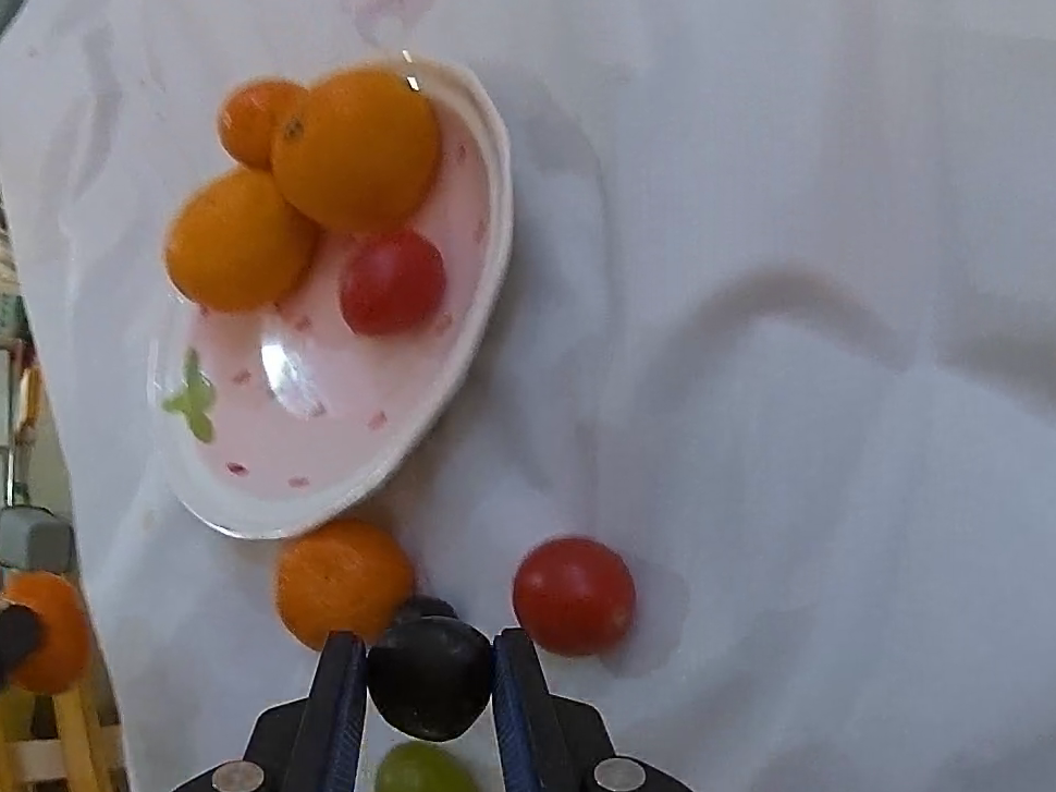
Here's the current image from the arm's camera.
The red fruit located at 573,596 is where the small orange located at 344,582 has to end up. Which way does it move, left or right?
Answer:
right
To drag the dark grape across to the plate located at 282,433, does it go up or down in the image?
Answer:
up
Based on the image, is the red fruit located at 573,596 less than 0.02 m across? Return a boolean.
Answer:
false
Taking the red fruit located at 573,596 as the fixed target, in which direction, right or left, must the plate located at 282,433 travel within the frame?
Answer:
right
If the robot picked up the small orange located at 344,582 and carried it over to the plate located at 282,433, would it move up or down in the image?
Answer:
up
Would you say the dark grape is closer to the viewer than the small orange located at 344,582, or farther from the viewer?
Answer:
closer
